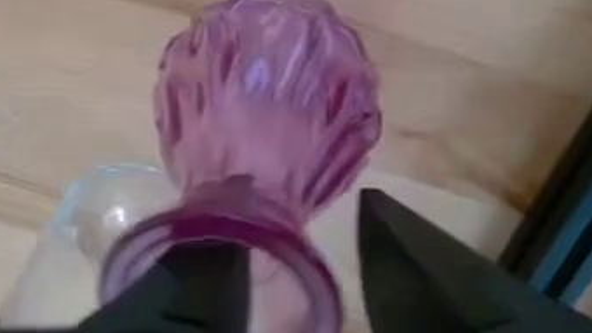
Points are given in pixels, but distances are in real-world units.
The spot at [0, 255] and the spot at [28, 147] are 57mm apart.
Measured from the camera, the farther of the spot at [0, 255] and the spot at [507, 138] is the spot at [0, 255].
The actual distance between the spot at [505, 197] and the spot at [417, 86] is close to 55mm.
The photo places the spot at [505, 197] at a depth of 210mm.
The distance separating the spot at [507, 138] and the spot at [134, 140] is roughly 130mm.
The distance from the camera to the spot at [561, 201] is 202mm.
